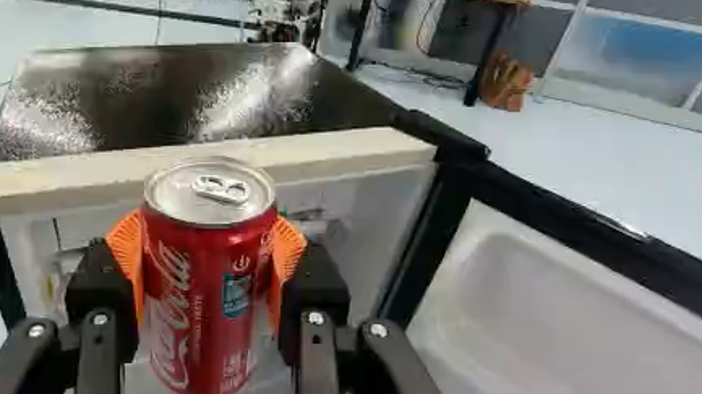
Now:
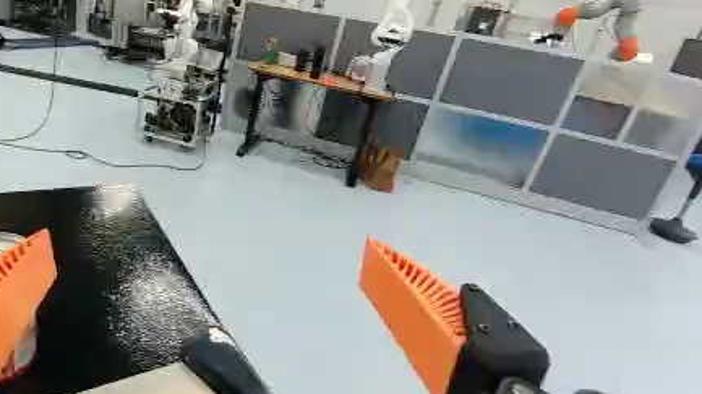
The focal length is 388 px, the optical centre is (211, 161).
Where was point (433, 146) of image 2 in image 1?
[574, 61]
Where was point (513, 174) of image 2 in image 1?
[672, 91]
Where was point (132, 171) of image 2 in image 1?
hidden
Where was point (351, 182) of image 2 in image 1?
[469, 101]
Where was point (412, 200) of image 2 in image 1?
[544, 119]
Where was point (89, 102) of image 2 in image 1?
[190, 33]
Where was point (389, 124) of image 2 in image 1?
[521, 36]
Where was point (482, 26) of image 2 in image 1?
out of view
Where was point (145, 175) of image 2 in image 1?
hidden
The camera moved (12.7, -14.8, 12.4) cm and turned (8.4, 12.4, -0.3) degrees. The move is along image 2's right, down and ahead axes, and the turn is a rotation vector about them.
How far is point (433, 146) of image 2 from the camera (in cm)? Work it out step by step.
Match in image 1: (574, 61)
Lens distortion: too large to triangulate
Estimated depth ~ 323.3 cm
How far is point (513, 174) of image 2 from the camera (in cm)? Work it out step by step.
Match in image 1: (672, 91)
Lens distortion: too large to triangulate
Estimated depth ~ 309.7 cm
